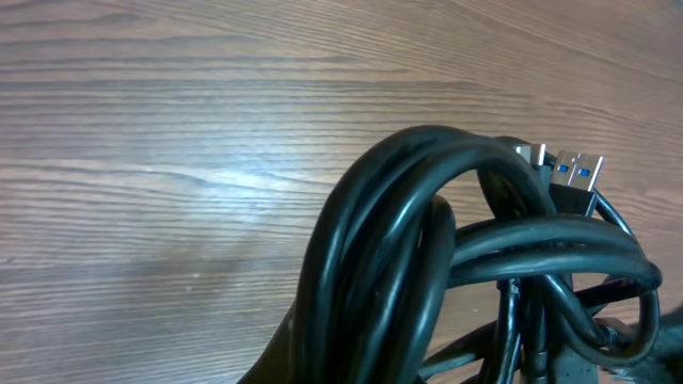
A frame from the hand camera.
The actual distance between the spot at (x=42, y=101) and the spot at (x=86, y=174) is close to 5.7 cm.
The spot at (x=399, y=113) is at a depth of 36.2 cm.
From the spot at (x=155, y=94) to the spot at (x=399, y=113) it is 22.6 cm.
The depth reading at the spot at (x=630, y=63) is 56.3 cm.
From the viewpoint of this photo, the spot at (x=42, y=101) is 23.8 cm away.
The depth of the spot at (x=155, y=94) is 26.8 cm.
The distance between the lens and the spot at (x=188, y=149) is 27.4 cm.
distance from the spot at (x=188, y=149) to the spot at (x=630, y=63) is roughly 68.4 cm
